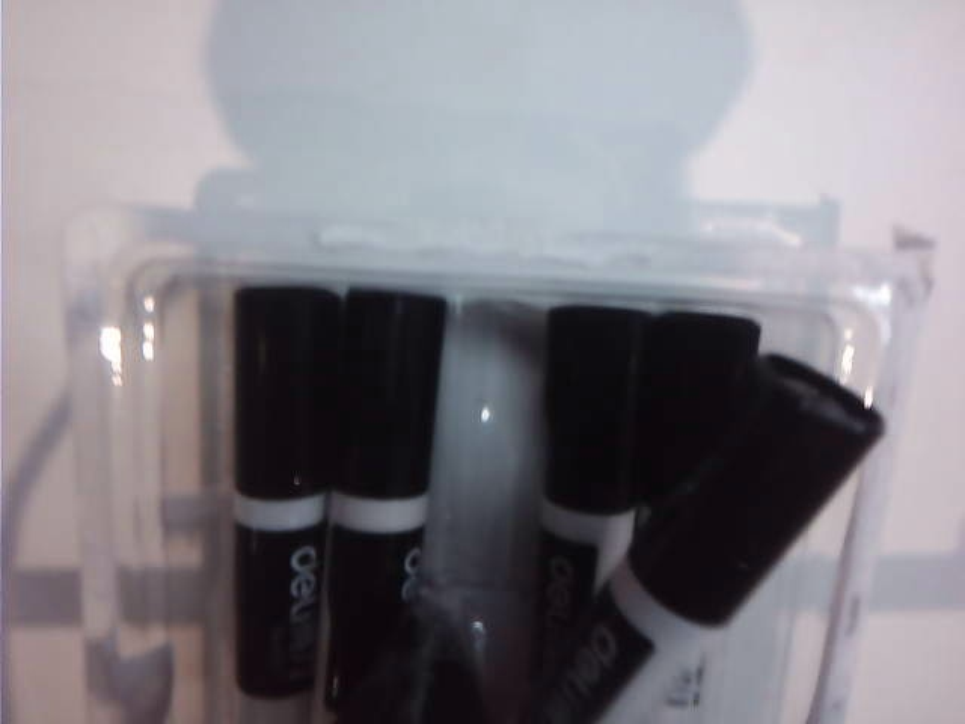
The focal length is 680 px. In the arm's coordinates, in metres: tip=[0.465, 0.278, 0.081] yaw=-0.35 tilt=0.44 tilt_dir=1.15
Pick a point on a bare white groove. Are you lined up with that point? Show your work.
Bare white groove: at (486, 438)
Going straight down, the gripper lands at: (438, 552)
Offset right in the picture ≈ 0.008 m
Offset up in the picture ≈ 0.021 m
Picture right, in the arm's axes = (cos(yaw), sin(yaw)) = (cos(-0.35), sin(-0.35)) = (0.939, -0.343)
Picture up, in the arm's axes = (-sin(yaw), cos(yaw)) = (0.343, 0.939)
Move = offset right · picture right + offset up · picture up = 0.008 · (0.939, -0.343) + 0.021 · (0.343, 0.939) = (0.015, 0.017) m
Goal = tip + move = (0.465, 0.278) + (0.015, 0.017) = (0.480, 0.295) m
Length of the move = √(0.015² + 0.017²) = 0.023 m
Lined up (within 0.02 m)? 0.023 ≥ 0.02, so no
